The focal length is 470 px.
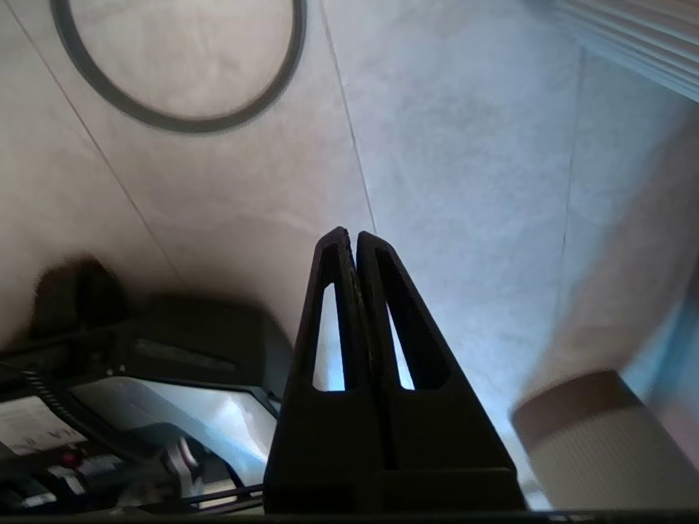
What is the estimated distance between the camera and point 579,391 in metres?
1.08

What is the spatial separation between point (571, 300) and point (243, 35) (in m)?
0.75

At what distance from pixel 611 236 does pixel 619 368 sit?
0.45m

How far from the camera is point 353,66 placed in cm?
54.4

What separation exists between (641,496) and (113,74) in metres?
1.10

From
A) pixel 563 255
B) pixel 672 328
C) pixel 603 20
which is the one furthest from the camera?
pixel 672 328

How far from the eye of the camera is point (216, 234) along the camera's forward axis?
2.162ft

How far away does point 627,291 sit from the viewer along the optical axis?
0.93 meters

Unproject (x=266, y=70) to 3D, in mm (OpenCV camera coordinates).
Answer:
(-96, -220, 526)

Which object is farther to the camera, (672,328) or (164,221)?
(672,328)

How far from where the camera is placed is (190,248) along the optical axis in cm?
66.4

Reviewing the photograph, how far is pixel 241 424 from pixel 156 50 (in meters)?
0.44

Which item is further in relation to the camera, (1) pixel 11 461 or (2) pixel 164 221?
(2) pixel 164 221

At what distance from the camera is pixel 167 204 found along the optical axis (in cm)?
61.0

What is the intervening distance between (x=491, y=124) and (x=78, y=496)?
726mm

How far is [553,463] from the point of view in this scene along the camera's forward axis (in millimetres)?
1029

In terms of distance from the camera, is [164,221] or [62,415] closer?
[62,415]

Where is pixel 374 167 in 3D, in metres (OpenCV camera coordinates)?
(0.033, -0.129, 0.642)

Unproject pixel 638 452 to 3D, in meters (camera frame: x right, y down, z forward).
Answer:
(0.578, 0.383, 0.961)

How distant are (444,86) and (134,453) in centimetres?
57.4

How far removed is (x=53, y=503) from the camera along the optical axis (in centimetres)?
56.8

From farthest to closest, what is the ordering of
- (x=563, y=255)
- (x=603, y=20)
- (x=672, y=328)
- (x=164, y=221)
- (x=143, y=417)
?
(x=672, y=328) > (x=563, y=255) > (x=164, y=221) > (x=143, y=417) > (x=603, y=20)

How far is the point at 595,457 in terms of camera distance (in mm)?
978
